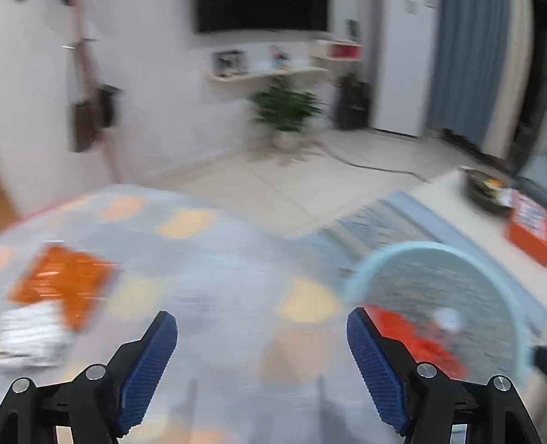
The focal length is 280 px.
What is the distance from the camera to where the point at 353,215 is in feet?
2.688

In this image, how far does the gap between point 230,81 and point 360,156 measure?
105.8 centimetres

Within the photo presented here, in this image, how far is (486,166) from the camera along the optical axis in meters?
2.052

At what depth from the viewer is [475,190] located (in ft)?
2.815

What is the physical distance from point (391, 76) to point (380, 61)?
160 millimetres

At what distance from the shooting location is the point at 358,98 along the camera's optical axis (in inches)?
89.33

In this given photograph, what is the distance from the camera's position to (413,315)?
422mm

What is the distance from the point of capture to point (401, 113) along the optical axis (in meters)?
2.223

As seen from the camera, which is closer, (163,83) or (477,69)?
(163,83)

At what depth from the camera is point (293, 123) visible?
6.010 feet

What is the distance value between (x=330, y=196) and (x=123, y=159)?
124.9 cm

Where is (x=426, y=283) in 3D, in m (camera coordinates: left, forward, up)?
(-0.240, 0.391, -0.091)

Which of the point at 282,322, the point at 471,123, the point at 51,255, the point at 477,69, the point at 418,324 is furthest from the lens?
the point at 471,123

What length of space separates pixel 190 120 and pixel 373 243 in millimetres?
1401

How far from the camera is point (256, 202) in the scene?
5.080ft

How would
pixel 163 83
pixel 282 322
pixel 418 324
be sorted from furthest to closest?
pixel 163 83
pixel 418 324
pixel 282 322

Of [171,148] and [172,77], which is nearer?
[172,77]

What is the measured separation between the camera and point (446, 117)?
7.219ft

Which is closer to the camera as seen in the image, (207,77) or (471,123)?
(207,77)

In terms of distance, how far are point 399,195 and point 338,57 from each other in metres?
1.533

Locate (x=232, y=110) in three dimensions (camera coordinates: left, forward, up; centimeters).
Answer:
(26.5, 179.6, 75.3)

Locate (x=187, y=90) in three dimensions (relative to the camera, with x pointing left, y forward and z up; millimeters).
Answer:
(509, 1533, 802)

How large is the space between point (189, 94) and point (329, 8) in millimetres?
1245
